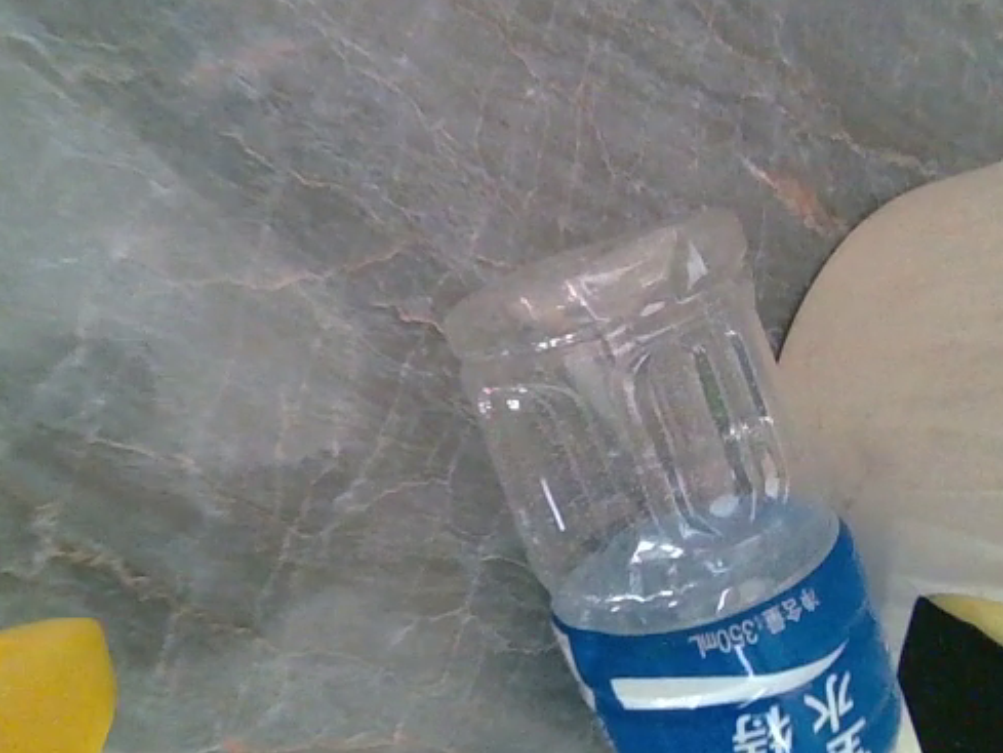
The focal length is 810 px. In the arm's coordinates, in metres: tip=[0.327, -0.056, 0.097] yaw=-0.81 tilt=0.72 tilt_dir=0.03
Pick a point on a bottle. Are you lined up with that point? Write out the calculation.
Bottle: pixel (718, 635)
Going straight down, the gripper lands at: (297, 529)
Offset right in the image ≈ 0.066 m
Offset up in the image ≈ -0.018 m
Image right, in the arm's axes = (cos(yaw), sin(yaw)) = (cos(-0.81), sin(-0.81)) = (0.689, -0.724)
Image up, in the arm's axes = (-sin(yaw), cos(yaw)) = (0.724, 0.689)
Move = offset right · image right + offset up · image up = 0.066 · (0.689, -0.724) + (-0.018) · (0.724, 0.689) = (0.032, -0.060) m
New position = tip + move = (0.327, -0.056) + (0.032, -0.060) = (0.359, -0.116) m
Distance to move = √(0.032² + (-0.060)²) = 0.068 m
Lined up (within 0.02 m)? 0.068 ≥ 0.02, so no
